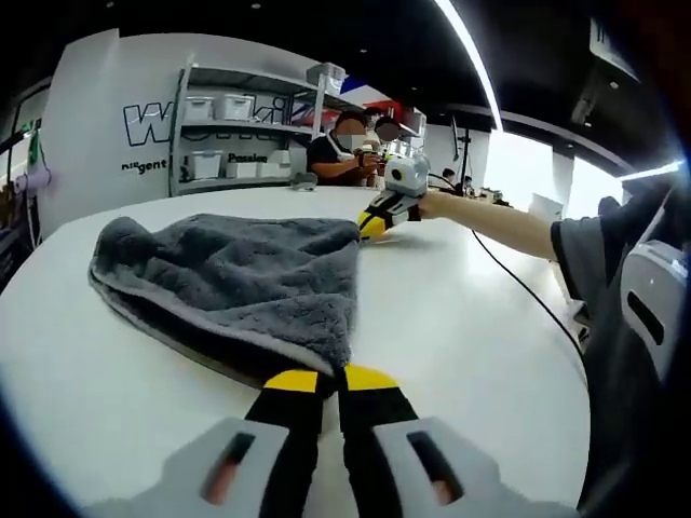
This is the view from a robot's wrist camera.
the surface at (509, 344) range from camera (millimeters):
189
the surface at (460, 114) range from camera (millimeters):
4804
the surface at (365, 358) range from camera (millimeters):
172
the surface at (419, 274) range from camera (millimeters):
329
